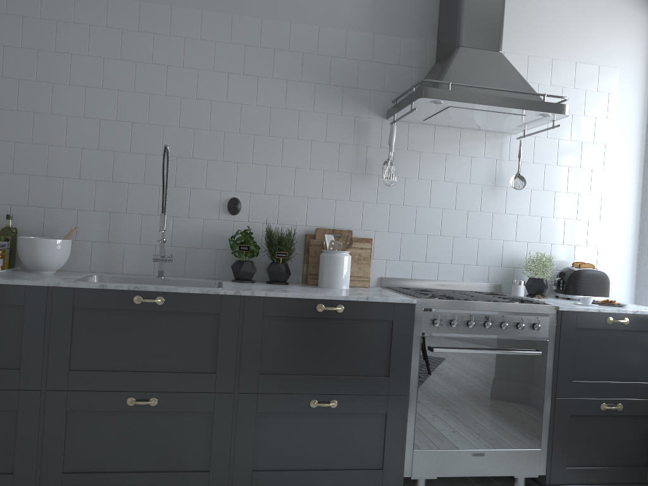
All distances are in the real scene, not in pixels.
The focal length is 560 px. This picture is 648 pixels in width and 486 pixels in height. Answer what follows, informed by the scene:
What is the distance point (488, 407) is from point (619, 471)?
844mm

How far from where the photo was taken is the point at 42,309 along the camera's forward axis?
8.00ft

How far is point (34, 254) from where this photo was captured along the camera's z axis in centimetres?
275

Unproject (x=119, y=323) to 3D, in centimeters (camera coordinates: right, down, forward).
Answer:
(-91, 36, 251)

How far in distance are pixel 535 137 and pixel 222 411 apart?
8.19 ft

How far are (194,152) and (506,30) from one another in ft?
6.76

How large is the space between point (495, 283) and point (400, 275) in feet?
2.05

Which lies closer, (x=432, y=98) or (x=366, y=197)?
(x=432, y=98)

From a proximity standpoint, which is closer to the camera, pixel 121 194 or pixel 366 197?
pixel 121 194

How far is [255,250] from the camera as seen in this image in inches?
119

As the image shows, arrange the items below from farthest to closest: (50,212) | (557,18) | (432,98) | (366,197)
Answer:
(557,18)
(366,197)
(50,212)
(432,98)

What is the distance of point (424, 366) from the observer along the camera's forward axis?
109 inches

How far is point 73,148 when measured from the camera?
9.93ft

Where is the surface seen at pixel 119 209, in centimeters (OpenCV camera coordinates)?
(-112, -19, 308)

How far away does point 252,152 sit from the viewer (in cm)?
321

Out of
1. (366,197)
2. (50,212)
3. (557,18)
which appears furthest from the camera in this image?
(557,18)

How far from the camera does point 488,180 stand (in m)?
3.48

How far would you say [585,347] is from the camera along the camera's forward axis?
2.95 m

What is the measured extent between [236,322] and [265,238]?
2.08 feet

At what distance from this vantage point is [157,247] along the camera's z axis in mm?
3118

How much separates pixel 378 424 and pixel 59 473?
1460mm

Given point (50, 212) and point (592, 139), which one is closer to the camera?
point (50, 212)

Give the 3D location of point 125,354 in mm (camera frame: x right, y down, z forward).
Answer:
(-890, 501, 2518)
